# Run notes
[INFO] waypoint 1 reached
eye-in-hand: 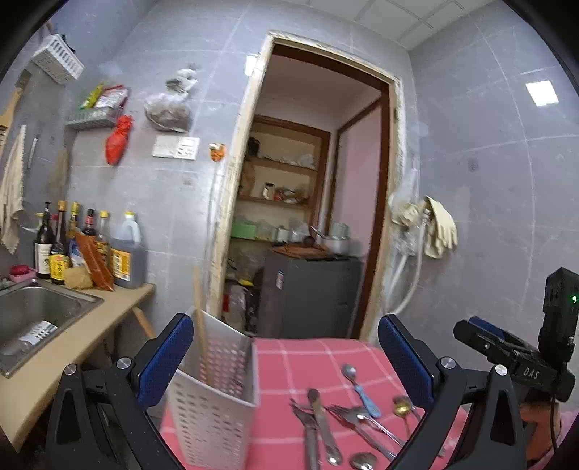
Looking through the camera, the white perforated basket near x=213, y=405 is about 5.3 inches away.
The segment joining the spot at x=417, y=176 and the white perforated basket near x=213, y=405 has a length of 44.6 inches.
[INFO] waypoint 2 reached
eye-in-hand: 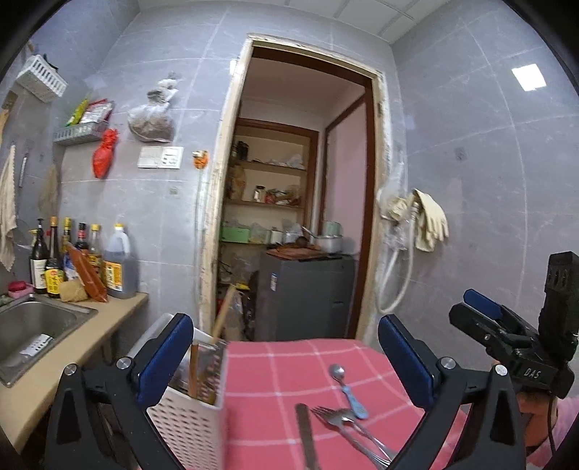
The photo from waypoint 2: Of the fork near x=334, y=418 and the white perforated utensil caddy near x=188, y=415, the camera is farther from the fork.
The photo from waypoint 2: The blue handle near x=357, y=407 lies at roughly 11.2 inches from the camera.
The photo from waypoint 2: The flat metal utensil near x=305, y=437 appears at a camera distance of 9.1 inches.
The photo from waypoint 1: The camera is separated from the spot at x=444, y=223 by 27.1 inches.
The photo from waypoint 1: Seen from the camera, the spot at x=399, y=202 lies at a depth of 34.4 inches.
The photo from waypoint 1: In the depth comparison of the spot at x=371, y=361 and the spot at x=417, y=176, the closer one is the spot at x=371, y=361.
